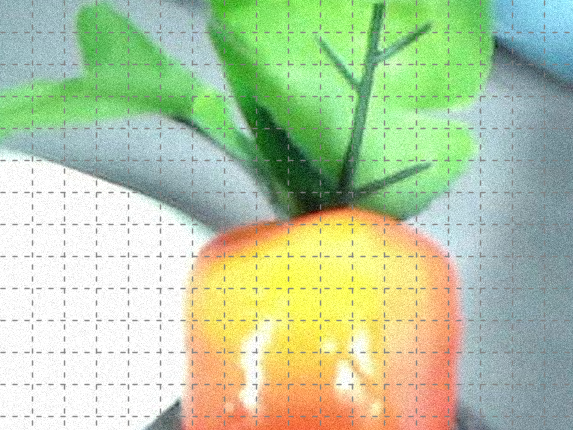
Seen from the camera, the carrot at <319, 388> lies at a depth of 99 millimetres.
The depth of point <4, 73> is 299 millimetres.
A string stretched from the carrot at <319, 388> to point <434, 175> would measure 37 millimetres.
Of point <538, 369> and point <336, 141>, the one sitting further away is point <538, 369>.
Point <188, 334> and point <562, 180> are 165 millimetres apart.
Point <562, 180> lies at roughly 244 millimetres from the camera.
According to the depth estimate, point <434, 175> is 119 millimetres from the camera.
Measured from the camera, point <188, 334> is 111 millimetres away.
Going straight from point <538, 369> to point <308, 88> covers 141 millimetres.
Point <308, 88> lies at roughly 116 millimetres from the camera.
